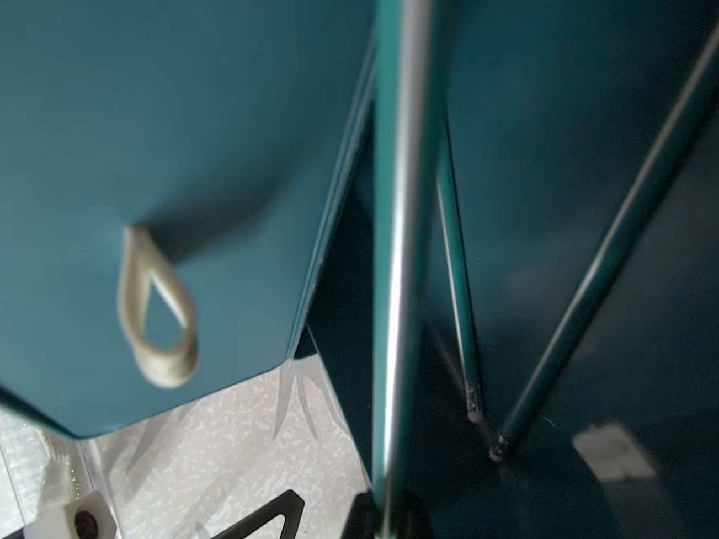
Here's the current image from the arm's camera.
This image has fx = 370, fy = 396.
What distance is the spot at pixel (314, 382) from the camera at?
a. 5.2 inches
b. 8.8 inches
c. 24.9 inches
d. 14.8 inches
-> c. 24.9 inches
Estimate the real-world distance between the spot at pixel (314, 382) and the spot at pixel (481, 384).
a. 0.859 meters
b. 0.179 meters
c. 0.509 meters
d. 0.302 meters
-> c. 0.509 meters
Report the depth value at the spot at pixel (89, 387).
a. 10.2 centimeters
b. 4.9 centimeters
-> a. 10.2 centimeters
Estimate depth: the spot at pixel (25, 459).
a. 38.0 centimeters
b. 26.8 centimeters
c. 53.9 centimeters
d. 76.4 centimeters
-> a. 38.0 centimeters
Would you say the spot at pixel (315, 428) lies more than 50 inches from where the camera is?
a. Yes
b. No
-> b. No
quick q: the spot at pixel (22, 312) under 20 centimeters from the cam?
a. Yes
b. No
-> a. Yes
